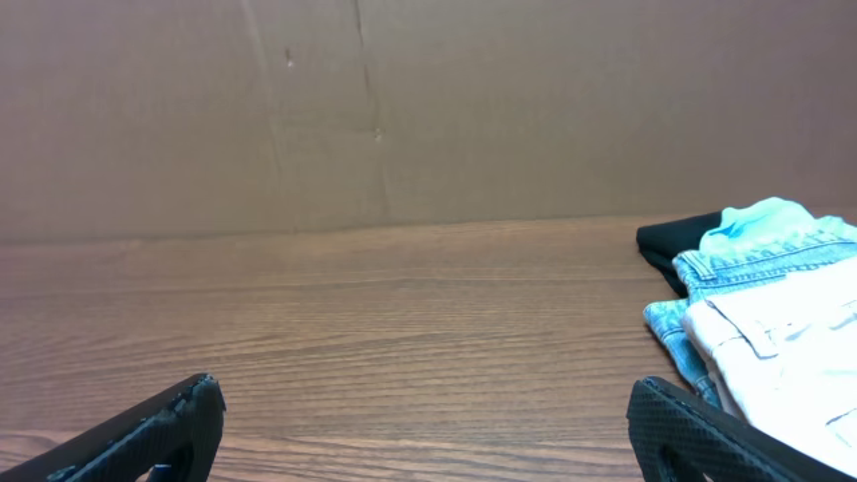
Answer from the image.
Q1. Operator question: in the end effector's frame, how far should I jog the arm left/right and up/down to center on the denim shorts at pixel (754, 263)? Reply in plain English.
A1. It's 27.8 centimetres right and 9.9 centimetres down in the gripper's frame.

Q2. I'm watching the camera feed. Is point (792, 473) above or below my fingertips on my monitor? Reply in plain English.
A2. Point (792, 473) appears below the fingertips in the frame.

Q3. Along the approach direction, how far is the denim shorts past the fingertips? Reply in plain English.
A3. I'd say 25.4 centimetres.

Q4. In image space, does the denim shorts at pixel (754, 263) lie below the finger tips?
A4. No.

